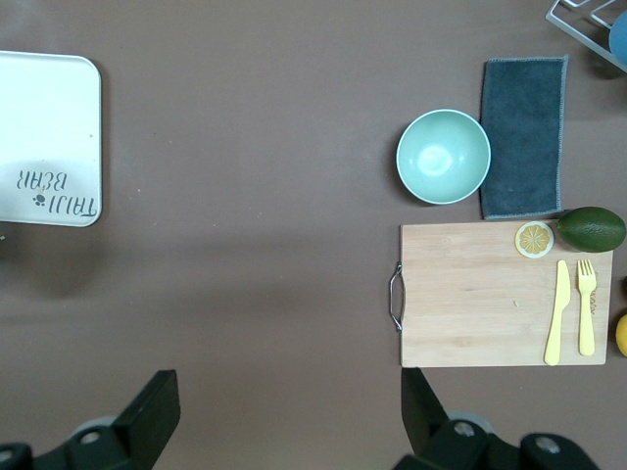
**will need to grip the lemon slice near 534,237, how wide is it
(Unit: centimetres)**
About 5.9 cm.

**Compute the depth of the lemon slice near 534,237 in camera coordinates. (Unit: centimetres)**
About 58.8 cm.

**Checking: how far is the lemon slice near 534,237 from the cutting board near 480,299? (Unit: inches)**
About 5.0 in.

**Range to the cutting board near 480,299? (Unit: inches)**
About 23.8 in.

